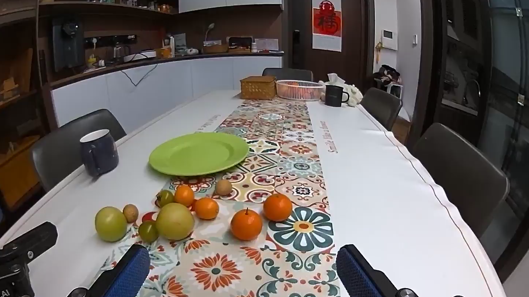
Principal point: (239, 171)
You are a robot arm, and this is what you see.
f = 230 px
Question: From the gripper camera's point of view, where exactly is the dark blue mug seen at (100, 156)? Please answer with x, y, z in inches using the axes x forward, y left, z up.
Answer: (16.9, 12.5, 1.9)

